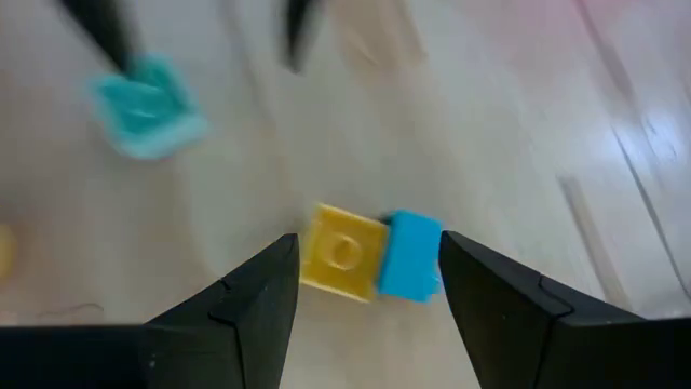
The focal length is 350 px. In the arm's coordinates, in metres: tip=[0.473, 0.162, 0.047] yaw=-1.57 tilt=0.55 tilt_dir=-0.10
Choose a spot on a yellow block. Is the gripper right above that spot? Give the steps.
Yellow block: at (344, 251)
Where the gripper would land: (365, 255)
Gap right in the picture ≈ -0.008 m
Gap up in the picture ≈ 0.002 m
Picture right, in the arm's axes = (cos(yaw), sin(yaw)) = (cos(-1.57), sin(-1.57)) = (0.001, -1.000)
Picture up, in the arm's axes = (-sin(yaw), cos(yaw)) = (1.000, 0.001)
Move = gap right × picture right + gap up × picture up = -0.008 × (0.001, -1.000) + 0.002 × (1.000, 0.001) = (0.002, 0.008) m
Goal = tip + move = (0.473, 0.162) + (0.002, 0.008) = (0.475, 0.170) m
Distance to move = √(0.002² + 0.008²) = 0.008 m
Lined up (within 0.02 m)? 0.008 < 0.02, so yes
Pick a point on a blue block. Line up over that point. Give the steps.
Blue block: at (410, 256)
Where the gripper would land: (365, 255)
Gap right in the picture ≈ 0.017 m
Gap up in the picture ≈ -0.001 m
Picture right, in the arm's axes = (cos(yaw), sin(yaw)) = (cos(-1.57), sin(-1.57)) = (0.001, -1.000)
Picture up, in the arm's axes = (-sin(yaw), cos(yaw)) = (1.000, 0.001)
Move = gap right × picture right + gap up × picture up = 0.017 × (0.001, -1.000) + (-0.001) × (1.000, 0.001) = (-0.001, -0.017) m
Goal = tip + move = (0.473, 0.162) + (-0.001, -0.017) = (0.472, 0.145) m
Distance to move = √((-0.001)² + (-0.017)²) = 0.017 m
Lined up before the move (within 0.02 m)? 0.017 < 0.02, so yes
